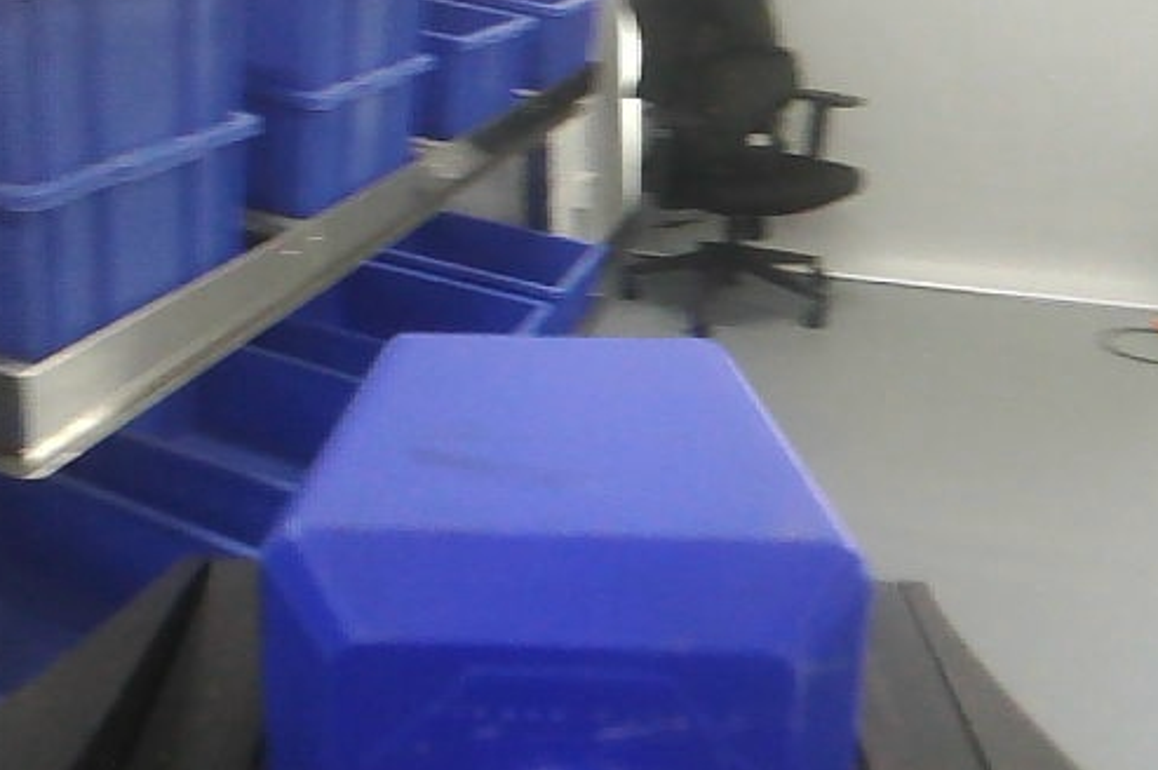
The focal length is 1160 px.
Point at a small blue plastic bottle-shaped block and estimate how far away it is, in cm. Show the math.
Location: (560, 508)
Opposite edges: (264, 673), (863, 673)
Apparent size = 863 - 264 = 599 px
Actual size ≈ 4.3 cm
Distance from the camera = focal length * actual size / apparent size = 1160 * 4.3 / 599 = 8.3 cm
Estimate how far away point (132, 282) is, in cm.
101.2
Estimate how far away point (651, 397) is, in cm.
10.8
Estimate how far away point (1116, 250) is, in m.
3.96
